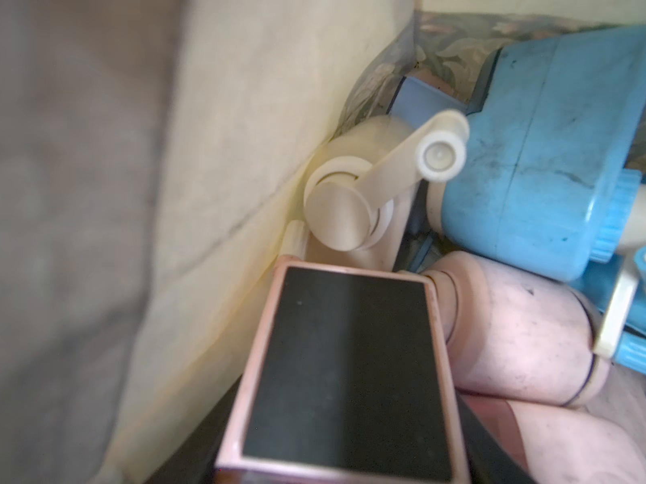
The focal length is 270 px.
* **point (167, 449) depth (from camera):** 0.079 metres
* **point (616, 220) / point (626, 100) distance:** 0.036 metres
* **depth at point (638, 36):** 0.083 metres
